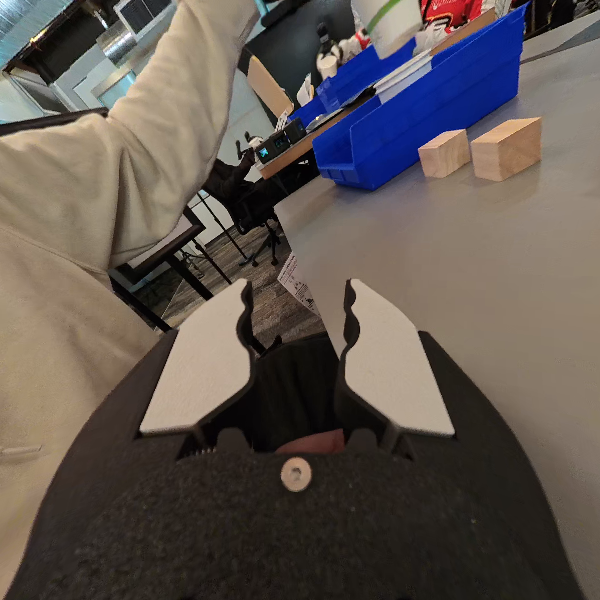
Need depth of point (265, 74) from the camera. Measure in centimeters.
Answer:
approximately 102.1 cm
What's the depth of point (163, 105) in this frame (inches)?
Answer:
approximately 13.9 in
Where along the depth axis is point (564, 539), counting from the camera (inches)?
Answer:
approximately 3.3 in
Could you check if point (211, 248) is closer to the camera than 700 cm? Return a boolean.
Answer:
true
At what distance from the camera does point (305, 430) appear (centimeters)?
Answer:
approximately 33.9 cm
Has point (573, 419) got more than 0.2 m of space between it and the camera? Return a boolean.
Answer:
false
